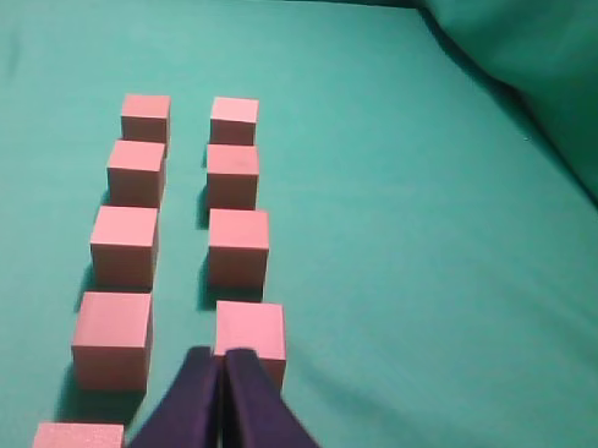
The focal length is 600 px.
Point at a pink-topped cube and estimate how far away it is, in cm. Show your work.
Pixel: (137, 162)
Opposite edges: (107, 171), (163, 175)
Apparent size = √((163 − 107)² + (175 − 171)²) = 56 px
Actual size ≈ 3.2 cm
Depth = focal length × actual size / apparent size = 600 × 3.2 / 56 = 34.3 cm
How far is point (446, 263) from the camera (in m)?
0.325
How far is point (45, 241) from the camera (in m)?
0.319
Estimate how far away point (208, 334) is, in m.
0.274
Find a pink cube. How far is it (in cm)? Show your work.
Pixel: (113, 337)
Opposite edges: (110, 390), (113, 293)
Apparent size = √((113 − 110)² + (390 − 293)²) = 97 px
Actual size ≈ 3.9 cm
Depth = focal length × actual size / apparent size = 600 × 3.9 / 97 = 24.1 cm
